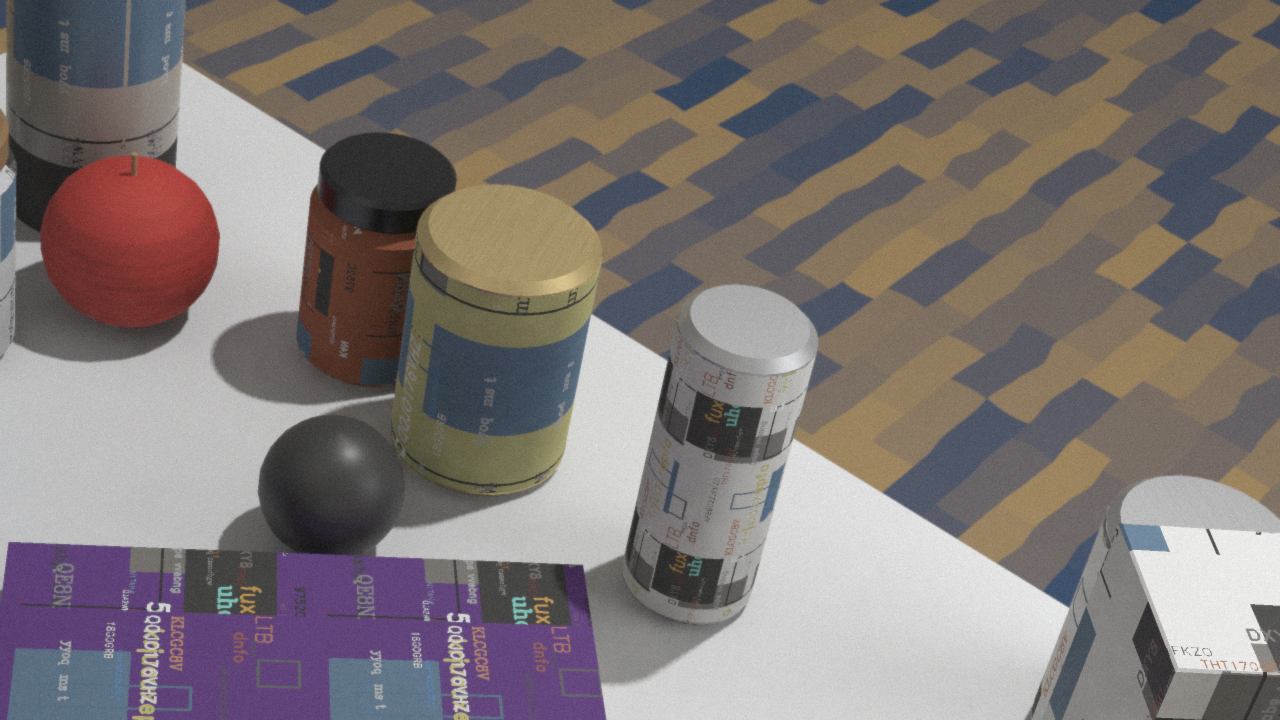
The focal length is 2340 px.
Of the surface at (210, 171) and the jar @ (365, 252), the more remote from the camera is the surface at (210, 171).
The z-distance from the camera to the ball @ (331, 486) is 881 millimetres.
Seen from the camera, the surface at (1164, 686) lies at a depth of 640 millimetres.
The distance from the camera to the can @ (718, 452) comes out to 866 millimetres.
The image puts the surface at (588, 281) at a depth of 915 millimetres.
